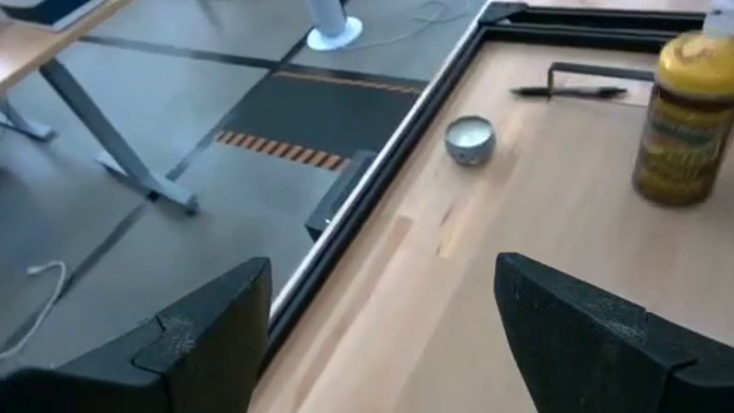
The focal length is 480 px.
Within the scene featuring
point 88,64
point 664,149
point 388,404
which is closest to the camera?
point 664,149

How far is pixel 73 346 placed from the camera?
5.239ft

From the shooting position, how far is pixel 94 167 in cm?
228.8

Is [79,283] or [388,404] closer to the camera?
[388,404]

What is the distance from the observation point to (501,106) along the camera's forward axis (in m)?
0.669

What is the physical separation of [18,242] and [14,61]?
42.95 inches

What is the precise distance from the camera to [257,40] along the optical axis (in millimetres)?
2753

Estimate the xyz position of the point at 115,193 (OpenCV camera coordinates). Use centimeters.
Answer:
(-113.4, -5.6, 209.5)

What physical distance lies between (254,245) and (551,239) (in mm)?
1446

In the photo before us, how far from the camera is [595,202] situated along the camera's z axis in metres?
0.359

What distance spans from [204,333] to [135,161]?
83.53 inches

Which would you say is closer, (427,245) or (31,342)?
(427,245)

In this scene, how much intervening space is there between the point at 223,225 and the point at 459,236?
1409mm

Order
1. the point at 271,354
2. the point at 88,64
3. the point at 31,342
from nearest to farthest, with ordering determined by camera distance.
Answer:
the point at 271,354
the point at 31,342
the point at 88,64

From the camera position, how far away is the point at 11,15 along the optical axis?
1.379 meters

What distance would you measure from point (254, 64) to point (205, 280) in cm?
138.9

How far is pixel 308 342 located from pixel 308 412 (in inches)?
2.80

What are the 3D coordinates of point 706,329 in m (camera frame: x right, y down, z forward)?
(0.195, 0.070, 0.287)

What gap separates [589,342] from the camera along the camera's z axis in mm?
75

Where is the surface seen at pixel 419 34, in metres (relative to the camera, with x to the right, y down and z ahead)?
(0.256, -0.844, 2.350)

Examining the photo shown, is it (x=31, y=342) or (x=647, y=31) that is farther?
(x=31, y=342)

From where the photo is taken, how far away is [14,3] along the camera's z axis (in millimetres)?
1287

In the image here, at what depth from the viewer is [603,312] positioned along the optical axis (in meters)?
0.076
